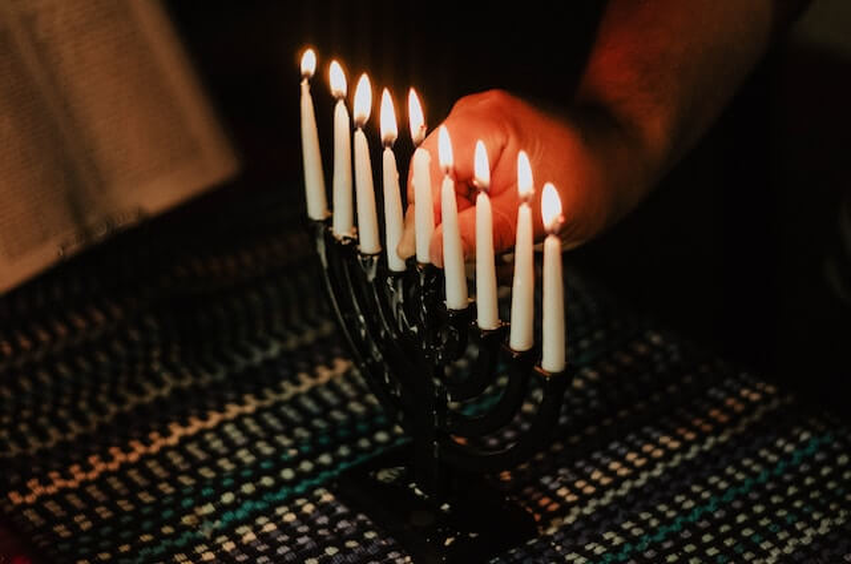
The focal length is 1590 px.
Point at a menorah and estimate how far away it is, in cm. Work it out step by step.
Position in the image: (435, 405)
Opposite edges: (326, 221), (488, 554)
Size in pixels = sqrt((488 - 326)^2 + (554 - 221)^2) = 370 px
Actual size ≈ 20.4 cm
Depth = focal length * actual size / size in pixels = 1590 * 20.4 / 370 = 87.7 cm
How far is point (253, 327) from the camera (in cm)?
108.8
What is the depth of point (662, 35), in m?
0.968
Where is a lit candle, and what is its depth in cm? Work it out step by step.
Position in the image: (524, 265)
Opposite edges: (521, 350), (524, 153)
Size in pixels = sqrt((524 - 521)^2 + (350 - 153)^2) = 197 px
Actual size ≈ 9.6 cm
Depth = focal length * actual size / size in pixels = 1590 * 9.6 / 197 = 77.5 cm
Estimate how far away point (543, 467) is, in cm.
93.2
